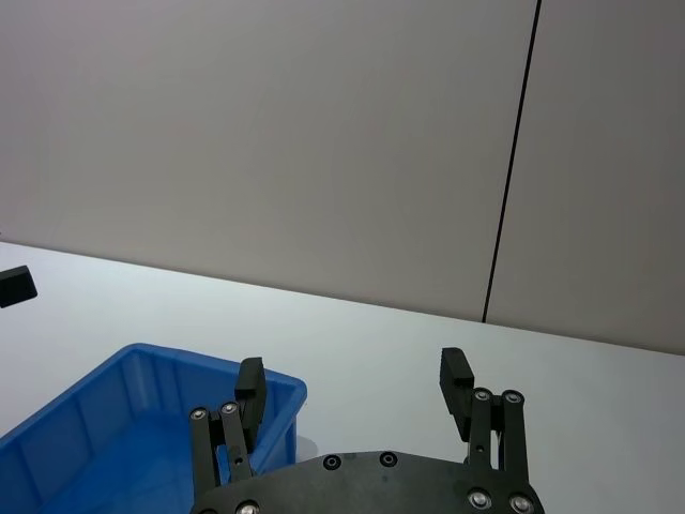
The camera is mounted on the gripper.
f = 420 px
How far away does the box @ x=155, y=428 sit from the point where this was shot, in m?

~0.383 m.

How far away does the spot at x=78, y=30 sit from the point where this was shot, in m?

~0.594 m.

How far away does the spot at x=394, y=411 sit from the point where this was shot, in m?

~0.416 m.

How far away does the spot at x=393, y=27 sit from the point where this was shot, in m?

~0.479 m.

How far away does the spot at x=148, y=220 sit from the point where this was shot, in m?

~0.686 m.

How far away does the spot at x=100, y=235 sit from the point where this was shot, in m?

~0.728 m.

